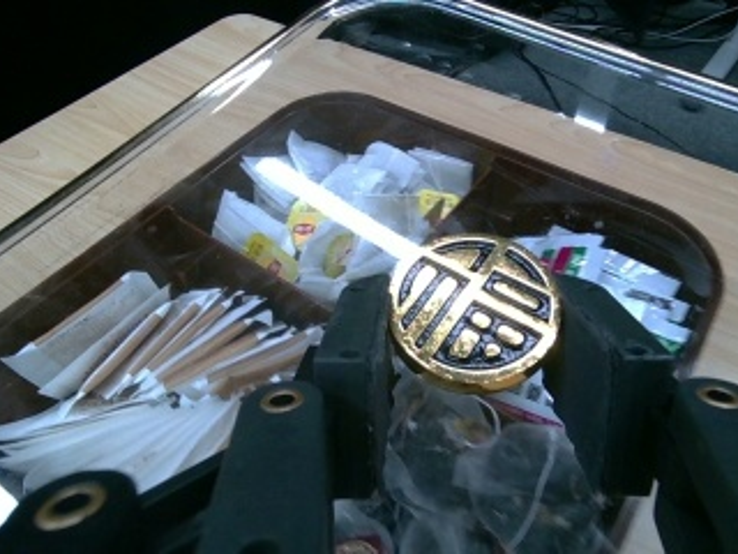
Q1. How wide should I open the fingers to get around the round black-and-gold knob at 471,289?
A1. 2.9 cm

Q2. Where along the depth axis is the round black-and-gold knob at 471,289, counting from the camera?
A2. 9.3 cm

